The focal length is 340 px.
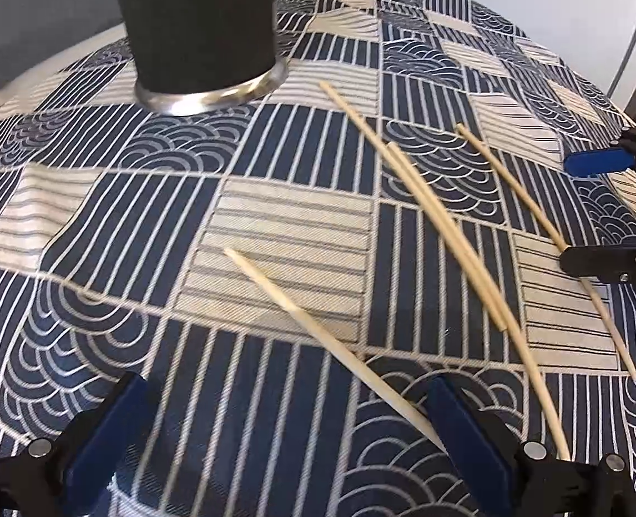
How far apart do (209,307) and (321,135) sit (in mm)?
116

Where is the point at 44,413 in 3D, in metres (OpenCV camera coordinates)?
(-0.104, 0.058, 0.089)

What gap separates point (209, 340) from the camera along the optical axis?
11.5cm

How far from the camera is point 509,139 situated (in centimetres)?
20.9

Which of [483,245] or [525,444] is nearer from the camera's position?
[525,444]

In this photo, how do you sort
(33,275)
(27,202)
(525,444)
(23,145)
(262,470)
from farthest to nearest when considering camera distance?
(23,145)
(27,202)
(33,275)
(262,470)
(525,444)

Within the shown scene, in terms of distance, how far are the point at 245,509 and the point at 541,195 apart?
8.77 inches

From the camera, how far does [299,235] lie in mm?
144

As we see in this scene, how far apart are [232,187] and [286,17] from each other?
11.23 inches

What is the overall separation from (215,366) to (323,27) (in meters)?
0.337

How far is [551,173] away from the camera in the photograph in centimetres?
19.4

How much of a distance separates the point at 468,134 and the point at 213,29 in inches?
6.65

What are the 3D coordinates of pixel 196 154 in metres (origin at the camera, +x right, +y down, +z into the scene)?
(-0.064, -0.057, 0.170)

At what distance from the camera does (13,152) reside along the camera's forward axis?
173 mm

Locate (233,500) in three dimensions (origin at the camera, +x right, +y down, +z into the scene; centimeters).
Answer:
(-2.5, 7.6, 8.5)

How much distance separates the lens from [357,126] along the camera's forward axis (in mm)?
190

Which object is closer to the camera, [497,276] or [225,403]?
[225,403]

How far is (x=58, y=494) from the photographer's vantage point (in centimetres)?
4.4

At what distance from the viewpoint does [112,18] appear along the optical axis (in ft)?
0.974

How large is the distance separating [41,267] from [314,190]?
0.139m

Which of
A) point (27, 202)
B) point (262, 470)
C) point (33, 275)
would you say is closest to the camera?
point (262, 470)

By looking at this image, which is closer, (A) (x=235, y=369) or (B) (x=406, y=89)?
(A) (x=235, y=369)

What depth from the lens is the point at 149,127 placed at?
18.3 cm
